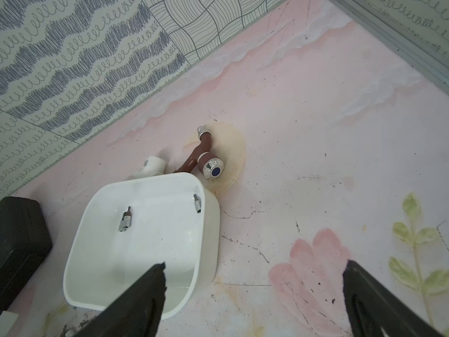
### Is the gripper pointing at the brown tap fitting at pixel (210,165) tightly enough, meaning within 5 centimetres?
no

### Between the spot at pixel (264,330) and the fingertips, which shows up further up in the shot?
In the shot, the fingertips appear further up.

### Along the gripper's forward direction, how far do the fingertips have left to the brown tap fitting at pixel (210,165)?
Estimated 20 centimetres.

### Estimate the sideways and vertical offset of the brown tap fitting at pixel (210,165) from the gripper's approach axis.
It's 7 centimetres left and 5 centimetres down in the gripper's frame.

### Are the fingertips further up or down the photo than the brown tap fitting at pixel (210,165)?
The fingertips are further down in the photo.

